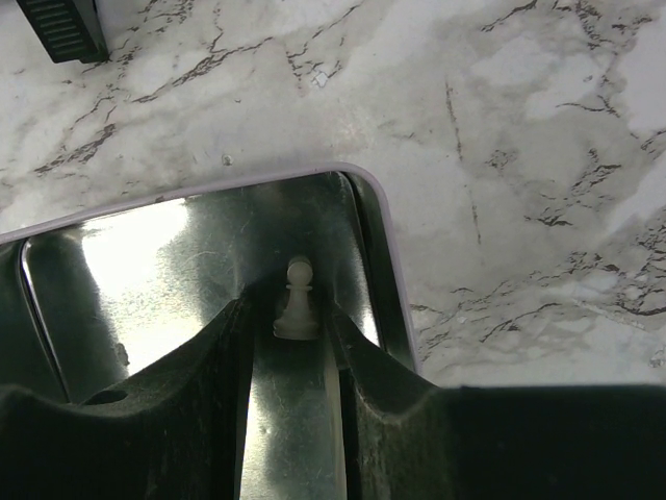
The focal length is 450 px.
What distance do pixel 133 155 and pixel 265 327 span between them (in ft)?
0.24

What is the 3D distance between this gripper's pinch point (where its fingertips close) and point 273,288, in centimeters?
1.0

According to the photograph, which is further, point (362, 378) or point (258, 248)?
point (258, 248)

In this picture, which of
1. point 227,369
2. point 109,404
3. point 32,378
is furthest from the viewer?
point 32,378

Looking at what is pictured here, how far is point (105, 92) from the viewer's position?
138mm

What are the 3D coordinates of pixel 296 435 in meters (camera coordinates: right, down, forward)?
(-0.014, 0.068, 0.165)

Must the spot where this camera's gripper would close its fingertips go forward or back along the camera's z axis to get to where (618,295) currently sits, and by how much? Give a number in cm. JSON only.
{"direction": "forward", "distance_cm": 2.0}

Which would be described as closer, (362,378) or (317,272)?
(362,378)

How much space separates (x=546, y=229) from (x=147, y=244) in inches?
5.38

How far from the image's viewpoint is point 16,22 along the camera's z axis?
0.433 ft

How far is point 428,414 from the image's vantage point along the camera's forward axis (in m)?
0.04

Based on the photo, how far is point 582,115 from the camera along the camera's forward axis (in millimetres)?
155

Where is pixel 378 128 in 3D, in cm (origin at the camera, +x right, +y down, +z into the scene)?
(1.5, -4.0, 14.9)

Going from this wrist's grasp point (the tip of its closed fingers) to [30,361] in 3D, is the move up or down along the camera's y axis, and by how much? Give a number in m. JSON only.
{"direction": "down", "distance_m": 0.019}

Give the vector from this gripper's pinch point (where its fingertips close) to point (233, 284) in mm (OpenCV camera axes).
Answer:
(-18, -8, 4)

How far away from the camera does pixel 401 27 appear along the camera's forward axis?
144 mm

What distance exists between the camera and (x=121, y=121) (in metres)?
0.14

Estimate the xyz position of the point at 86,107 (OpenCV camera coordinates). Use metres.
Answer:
(-0.079, -0.045, 0.139)

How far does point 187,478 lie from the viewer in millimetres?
67

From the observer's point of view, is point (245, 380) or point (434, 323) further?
point (434, 323)

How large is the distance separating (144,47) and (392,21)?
79mm

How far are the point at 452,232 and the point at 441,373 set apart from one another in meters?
0.05

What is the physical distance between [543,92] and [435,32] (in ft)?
0.14

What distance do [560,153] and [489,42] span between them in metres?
0.04

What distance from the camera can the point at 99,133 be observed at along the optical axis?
0.14 metres

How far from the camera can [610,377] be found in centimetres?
17.5

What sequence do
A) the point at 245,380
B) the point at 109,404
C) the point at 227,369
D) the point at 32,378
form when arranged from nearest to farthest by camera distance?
the point at 109,404
the point at 227,369
the point at 245,380
the point at 32,378
